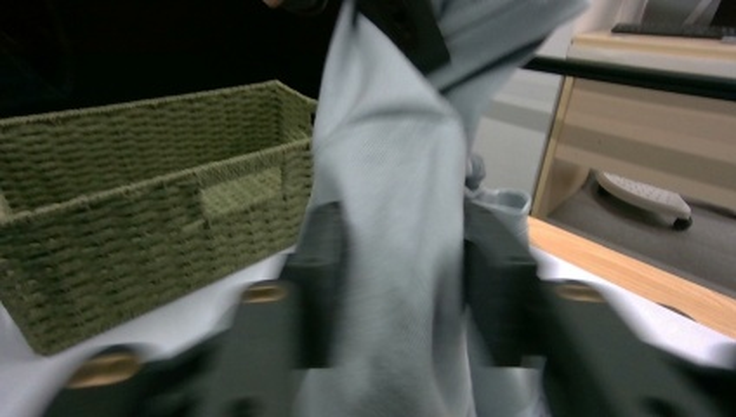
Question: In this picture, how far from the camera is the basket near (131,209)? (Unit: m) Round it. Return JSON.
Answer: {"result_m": 0.30}

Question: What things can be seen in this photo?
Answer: A green woven basket, a light grey-blue cloth, dark blurry gripper fingers, a white surface with a wooden edge, and some furniture in the background are in view.

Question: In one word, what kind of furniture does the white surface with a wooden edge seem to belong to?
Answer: Table

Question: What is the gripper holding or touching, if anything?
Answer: The gripper appears to be holding a piece of light grey-blue fabric.

